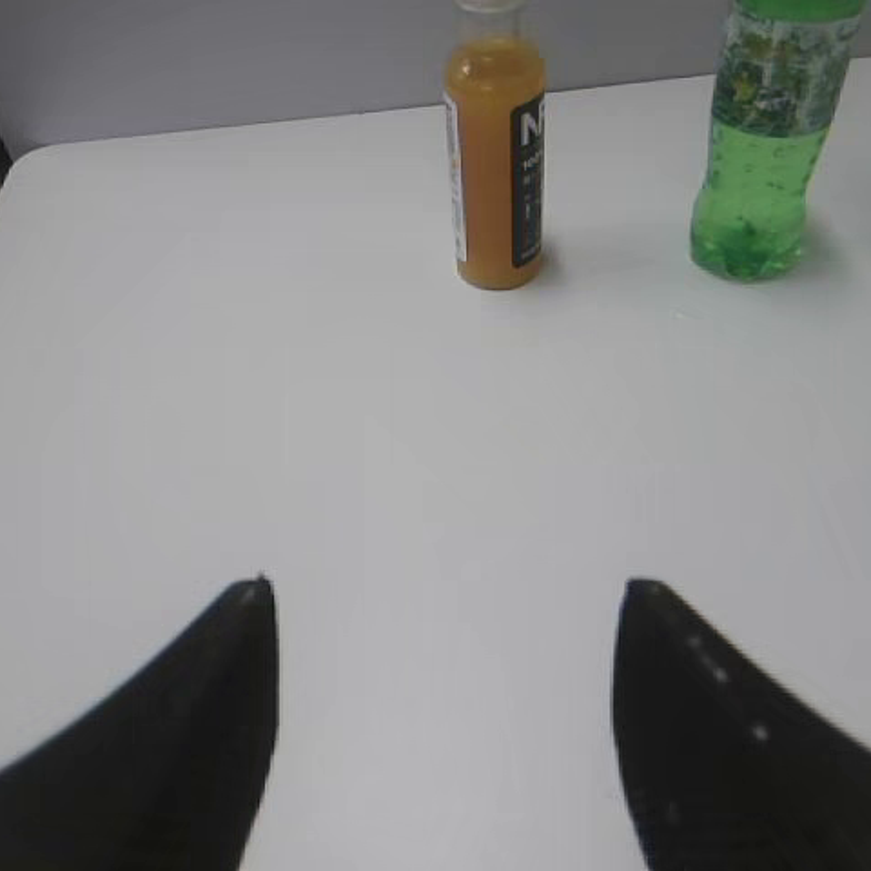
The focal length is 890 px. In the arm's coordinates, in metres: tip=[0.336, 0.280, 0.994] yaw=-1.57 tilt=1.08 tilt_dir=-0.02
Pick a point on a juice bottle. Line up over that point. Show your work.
Juice bottle: pixel (496, 156)
Where the gripper would land: below the image
Gap right in the image ~ 0.034 m
Gap up in the image ~ 0.316 m
Image right, in the arm's axes = (cos(yaw), sin(yaw)) = (cos(-1.57), sin(-1.57)) = (0.001, -1.000)
Image up, in the arm's axes = (-sin(yaw), cos(yaw)) = (1.000, 0.001)
Move = gap right * image right + gap up * image up = 0.034 * (0.001, -1.000) + 0.316 * (1.000, 0.001) = (0.316, -0.034) m
Goal = tip + move = (0.336, 0.280) + (0.316, -0.034) = (0.652, 0.246) m
Distance to move = sqrt(0.316**2 + (-0.034)**2) = 0.318 m
Lined up to begin with (within 0.02 m)? 0.318 >= 0.02, so no
